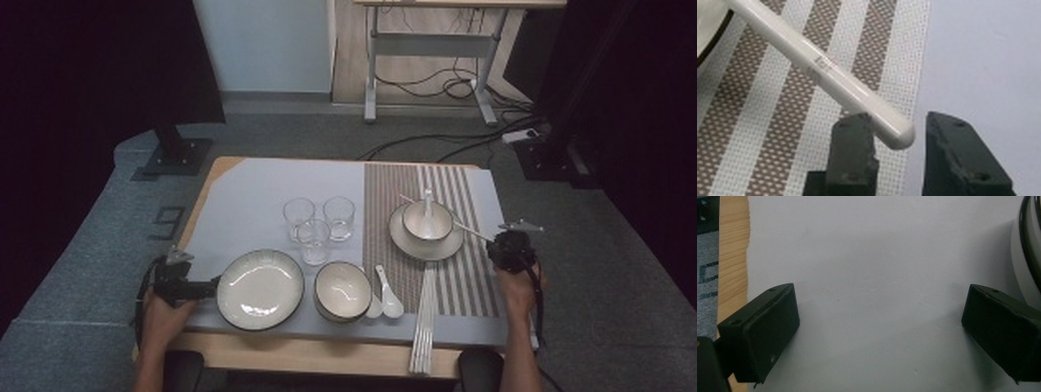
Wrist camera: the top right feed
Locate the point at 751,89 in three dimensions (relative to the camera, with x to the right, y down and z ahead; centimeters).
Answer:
(-4.3, -0.3, 15.1)

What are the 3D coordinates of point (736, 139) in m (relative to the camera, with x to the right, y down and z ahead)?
(-0.045, 0.014, 0.140)

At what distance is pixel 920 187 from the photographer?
0.449ft

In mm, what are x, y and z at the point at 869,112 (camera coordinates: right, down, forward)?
(0, 3, 97)

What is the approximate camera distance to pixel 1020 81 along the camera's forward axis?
166 millimetres

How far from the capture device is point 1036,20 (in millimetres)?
186

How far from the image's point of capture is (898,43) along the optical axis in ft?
0.56

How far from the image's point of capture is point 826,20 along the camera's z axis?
0.569 feet

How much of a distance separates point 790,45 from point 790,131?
49 mm

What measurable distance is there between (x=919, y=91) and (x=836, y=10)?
0.165ft

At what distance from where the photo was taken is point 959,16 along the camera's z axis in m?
0.18

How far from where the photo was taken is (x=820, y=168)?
0.448ft

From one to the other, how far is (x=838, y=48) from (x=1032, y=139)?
0.08 meters

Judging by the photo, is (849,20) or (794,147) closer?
(794,147)

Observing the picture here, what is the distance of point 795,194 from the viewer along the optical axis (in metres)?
0.13

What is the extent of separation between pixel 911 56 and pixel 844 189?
10.2cm

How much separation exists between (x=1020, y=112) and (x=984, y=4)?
0.182 feet

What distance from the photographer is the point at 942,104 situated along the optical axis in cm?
15.6
